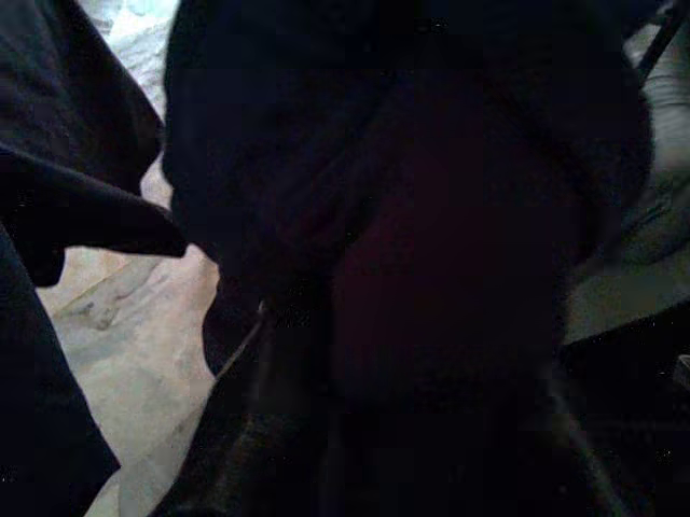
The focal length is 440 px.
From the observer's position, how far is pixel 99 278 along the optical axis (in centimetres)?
81.7

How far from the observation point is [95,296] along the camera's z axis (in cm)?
80.3

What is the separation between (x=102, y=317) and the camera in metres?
0.79

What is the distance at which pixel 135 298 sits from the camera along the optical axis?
0.81 meters

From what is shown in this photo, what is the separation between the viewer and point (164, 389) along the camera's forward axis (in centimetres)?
75.3

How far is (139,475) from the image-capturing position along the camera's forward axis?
0.69 meters

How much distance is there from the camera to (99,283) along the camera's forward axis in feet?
2.67

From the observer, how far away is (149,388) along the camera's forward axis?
2.456ft

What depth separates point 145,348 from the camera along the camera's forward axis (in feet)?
2.54
